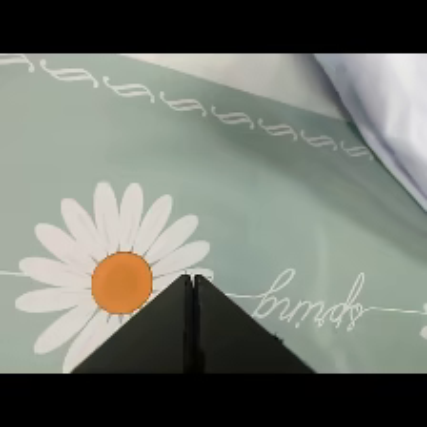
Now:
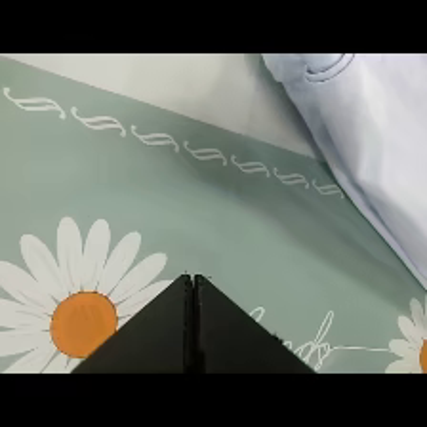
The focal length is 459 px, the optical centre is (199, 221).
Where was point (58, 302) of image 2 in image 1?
[97, 261]
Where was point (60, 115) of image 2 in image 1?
[93, 84]
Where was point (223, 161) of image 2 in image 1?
[250, 124]
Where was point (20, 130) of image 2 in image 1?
[55, 100]
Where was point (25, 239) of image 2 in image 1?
[65, 203]
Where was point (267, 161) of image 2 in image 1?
[294, 123]
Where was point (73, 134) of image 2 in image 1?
[105, 102]
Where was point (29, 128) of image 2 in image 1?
[64, 98]
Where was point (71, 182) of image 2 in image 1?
[105, 148]
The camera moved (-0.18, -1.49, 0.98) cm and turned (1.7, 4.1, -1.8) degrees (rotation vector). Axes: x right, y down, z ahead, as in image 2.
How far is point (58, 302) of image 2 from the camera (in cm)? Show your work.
In image 1: (97, 261)
Lens distortion: small
With the camera's turn undone = (97, 261) rotated by (-1.7, -4.1, 1.8) degrees = (60, 272)
Parallax in y = 272 - 302 = -30 px
Pixels from centre = 272 - 221 = 51 px
Depth = (focal length * move down - pixels from centre * move ahead) / parallax = (459 * (-1.49) - 51 * 0.98) / (-30) = (-683.91 - 49.98) / (-30) = -733.89 / (-30) = 24.5 cm
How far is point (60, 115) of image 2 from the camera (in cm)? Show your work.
In image 1: (93, 84)
Lens distortion: small
With the camera's turn undone = (93, 84) rotated by (-1.7, -4.1, 1.8) degrees = (63, 92)
Parallax in y = 92 - 115 = -23 px
Pixels from centre = 92 - 221 = -129 px
Depth = (focal length * move down - pixels from centre * move ahead) / parallax = (459 * (-1.49) - (-129) * 0.98) / (-23) = (-683.91 - (-126.42)) / (-23) = -557.49 / (-23) = 24.2 cm
